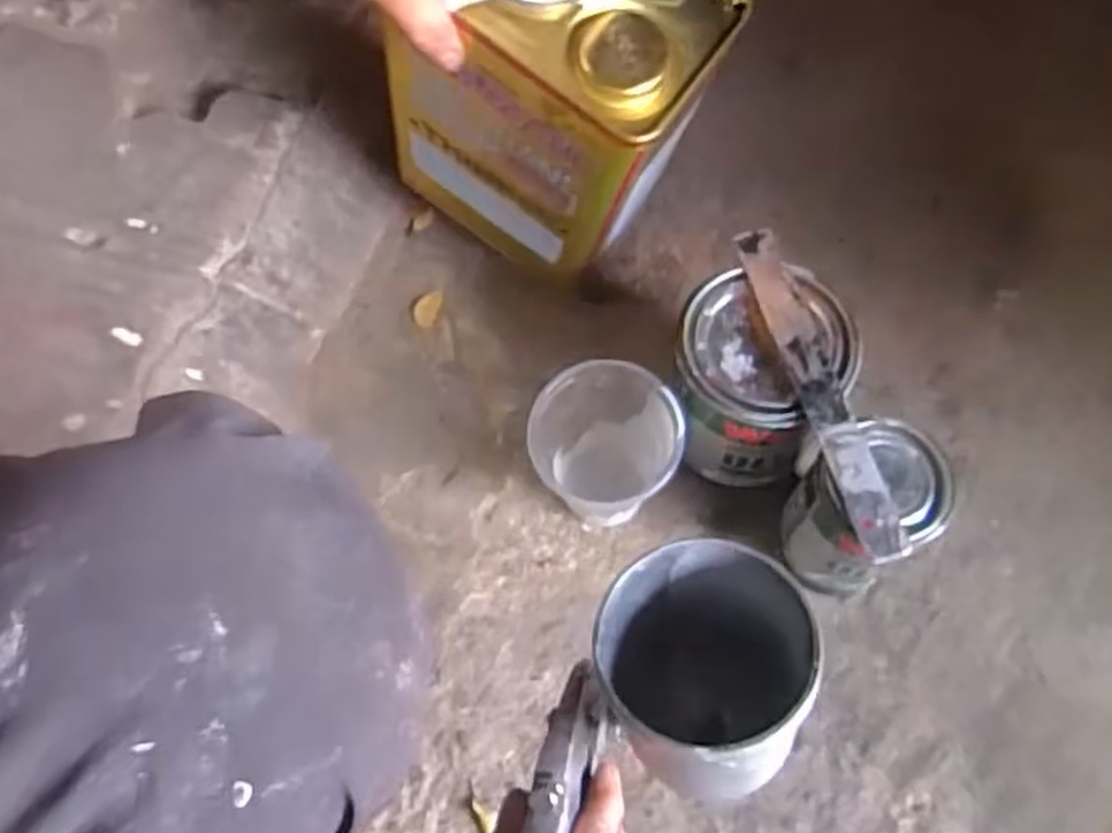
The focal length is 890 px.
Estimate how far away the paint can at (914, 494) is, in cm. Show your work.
Edge pixels: (789, 569), (938, 448)
Actual size ≈ 11.4 cm
Size in the image = √((938 − 789)² + (569 − 448)²) = 192 px
Distance from the camera = focal length × actual size / size in the image = 890 × 11.4 / 192 = 52.8 cm
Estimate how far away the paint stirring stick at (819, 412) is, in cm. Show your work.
Edge pixels: (750, 232), (893, 561)
Actual size ≈ 20.0 cm
Size in the image = √((893 − 750)² + (561 − 232)²) = 359 px
Distance from the camera = focal length × actual size / size in the image = 890 × 20.0 / 359 = 49.6 cm
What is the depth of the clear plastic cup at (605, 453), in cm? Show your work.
Edge pixels: (605, 359), (605, 527)
Actual size ≈ 10.6 cm
Size in the image = 527 − 359 = 168 px
Distance from the camera = focal length × actual size / size in the image = 890 × 10.6 / 168 = 56.2 cm
